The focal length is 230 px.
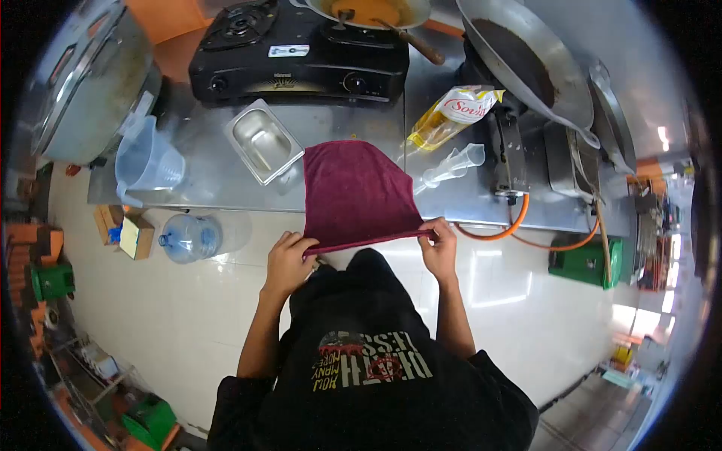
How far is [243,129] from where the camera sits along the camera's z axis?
0.432 metres

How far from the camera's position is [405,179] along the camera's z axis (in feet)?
1.743

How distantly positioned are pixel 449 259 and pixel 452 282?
0.147 ft

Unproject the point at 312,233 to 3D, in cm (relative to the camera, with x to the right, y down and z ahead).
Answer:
(-10.2, 2.0, 50.8)

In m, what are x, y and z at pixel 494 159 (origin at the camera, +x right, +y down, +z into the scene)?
(0.413, -0.200, 0.598)

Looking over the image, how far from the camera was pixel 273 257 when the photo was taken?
1.296 feet

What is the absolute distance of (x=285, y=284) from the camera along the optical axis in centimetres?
37.2

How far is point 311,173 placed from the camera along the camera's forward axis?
0.511 meters

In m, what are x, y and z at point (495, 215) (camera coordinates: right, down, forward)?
(0.399, -0.027, 0.589)

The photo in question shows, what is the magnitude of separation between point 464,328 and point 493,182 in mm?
442

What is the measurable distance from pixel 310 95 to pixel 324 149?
0.500 feet

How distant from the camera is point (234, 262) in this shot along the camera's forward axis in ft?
4.178

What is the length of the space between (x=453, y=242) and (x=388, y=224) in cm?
16.1

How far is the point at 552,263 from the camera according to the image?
4.863 ft

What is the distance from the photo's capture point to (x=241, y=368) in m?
0.324

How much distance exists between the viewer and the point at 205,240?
3.318ft
